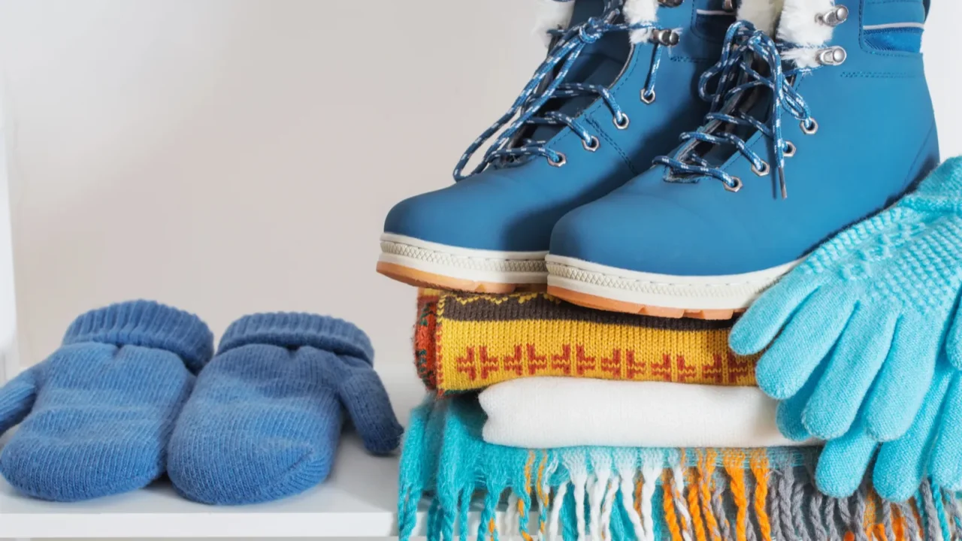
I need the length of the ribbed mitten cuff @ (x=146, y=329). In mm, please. 94 millimetres
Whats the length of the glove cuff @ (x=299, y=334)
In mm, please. 98 millimetres
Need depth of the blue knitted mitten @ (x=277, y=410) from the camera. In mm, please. 923 millimetres
